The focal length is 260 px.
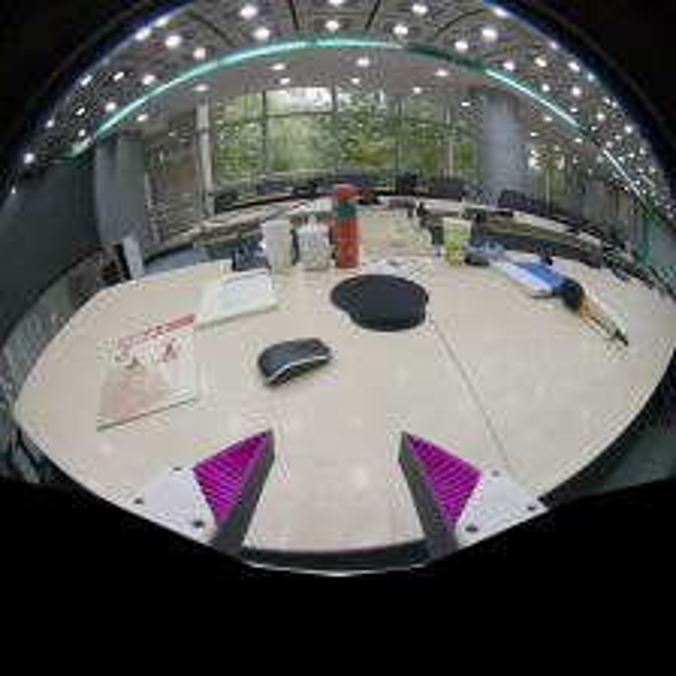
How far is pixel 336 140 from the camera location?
165.84 inches

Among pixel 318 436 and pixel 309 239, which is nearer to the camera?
pixel 318 436

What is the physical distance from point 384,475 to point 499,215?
2241 mm

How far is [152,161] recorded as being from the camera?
3401mm

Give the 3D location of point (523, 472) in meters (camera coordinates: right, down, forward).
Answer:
(0.206, 0.150, 0.207)

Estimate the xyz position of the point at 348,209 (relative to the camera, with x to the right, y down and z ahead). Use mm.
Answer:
(25, -317, 604)

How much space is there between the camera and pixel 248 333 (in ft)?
1.512

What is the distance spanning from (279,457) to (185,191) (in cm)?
576.3

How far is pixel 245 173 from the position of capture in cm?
431.0

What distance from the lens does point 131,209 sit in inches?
128.31

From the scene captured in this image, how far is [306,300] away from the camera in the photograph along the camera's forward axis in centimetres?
55.4

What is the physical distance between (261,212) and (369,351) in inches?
75.87

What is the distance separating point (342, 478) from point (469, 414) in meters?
0.171

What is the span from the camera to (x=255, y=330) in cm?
46.9

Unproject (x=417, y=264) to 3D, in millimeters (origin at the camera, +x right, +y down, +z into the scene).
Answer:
(226, -208, 708)

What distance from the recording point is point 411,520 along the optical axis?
0.628ft

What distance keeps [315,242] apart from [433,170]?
581.9cm

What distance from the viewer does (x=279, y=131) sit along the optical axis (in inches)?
154.35

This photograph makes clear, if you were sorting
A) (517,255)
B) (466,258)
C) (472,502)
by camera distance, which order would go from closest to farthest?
(472,502), (466,258), (517,255)

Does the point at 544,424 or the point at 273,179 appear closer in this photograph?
the point at 544,424

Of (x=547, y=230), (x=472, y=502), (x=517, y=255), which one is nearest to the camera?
(x=472, y=502)

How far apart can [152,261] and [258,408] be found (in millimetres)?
5491
